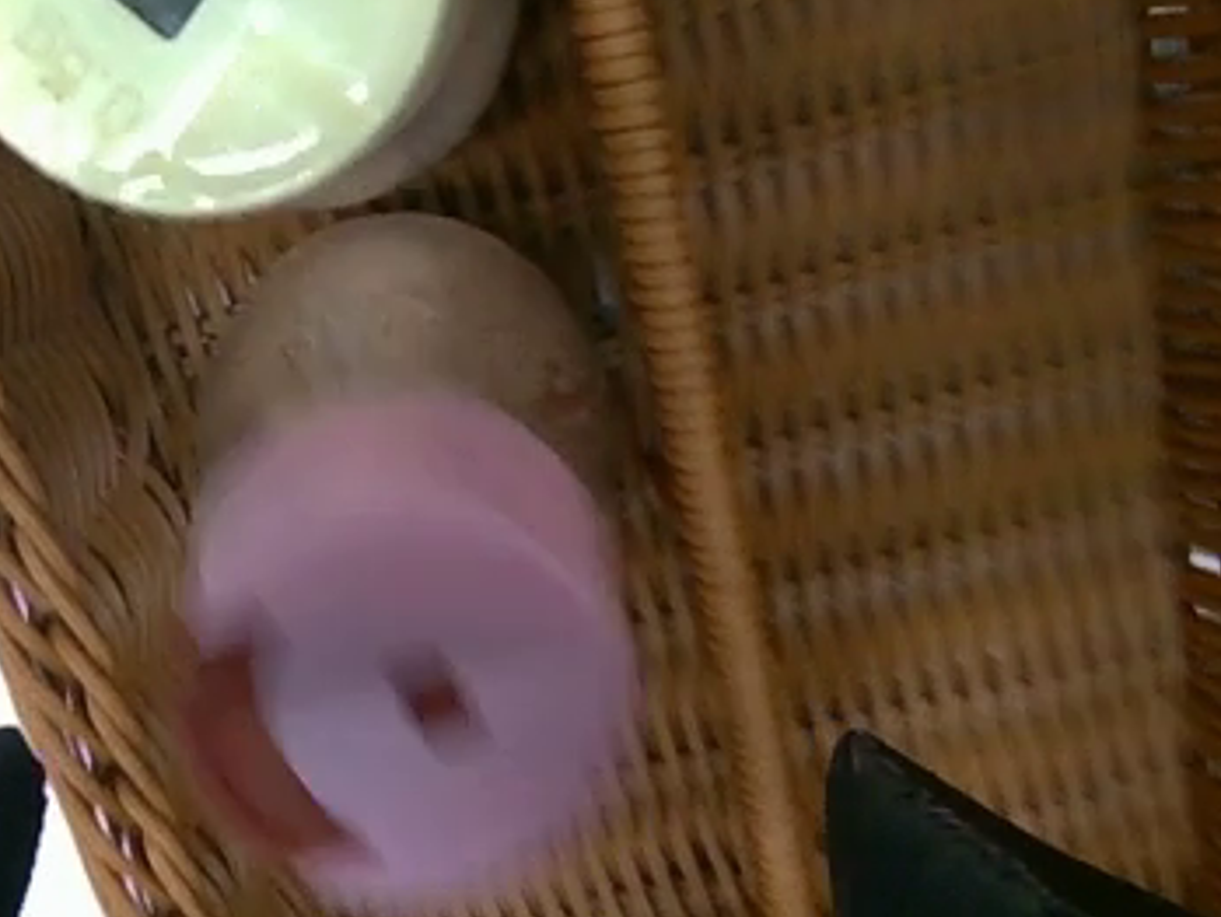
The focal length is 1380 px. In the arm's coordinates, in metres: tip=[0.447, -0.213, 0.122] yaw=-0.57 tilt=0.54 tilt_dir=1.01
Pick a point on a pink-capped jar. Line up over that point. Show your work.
Pink-capped jar: pixel (411, 659)
Going straight down, the gripper lands at: (423, 747)
Gap right in the image ≈ -0.001 m
Gap up in the image ≈ 0.014 m
Image right, in the arm's axes = (cos(yaw), sin(yaw)) = (cos(-0.57), sin(-0.57)) = (0.842, -0.540)
Image up, in the arm's axes = (-sin(yaw), cos(yaw)) = (0.540, 0.842)
Move = gap right × image right + gap up × image up = -0.001 × (0.842, -0.540) + 0.014 × (0.540, 0.842) = (0.007, 0.012) m
Target = tip + move = (0.447, -0.213) + (0.007, 0.012) = (0.454, -0.201) m
Distance to move = √(0.007² + 0.012²) = 0.014 m
Already lined up (within 0.02 m)? 0.014 < 0.02, so yes
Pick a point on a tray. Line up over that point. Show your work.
Tray: pixel (935, 267)
Going straight down, the gripper lands at: (423, 747)
Gap right in the image ≈ 0.081 m
Gap up in the image ≈ 0.041 m
Image right, in the arm's axes = (cos(yaw), sin(yaw)) = (cos(-0.57), sin(-0.57)) = (0.842, -0.540)
Image up, in the arm's axes = (-sin(yaw), cos(yaw)) = (0.540, 0.842)
Move = gap right × image right + gap up × image up = 0.081 × (0.842, -0.540) + 0.041 × (0.540, 0.842) = (0.090, -0.009) m
Target = tip + move = (0.447, -0.213) + (0.090, -0.009) = (0.537, -0.222) m
Distance to move = √(0.090² + (-0.009)²) = 0.090 m
Already lined up (within 0.02 m)? 0.090 ≥ 0.02, so no
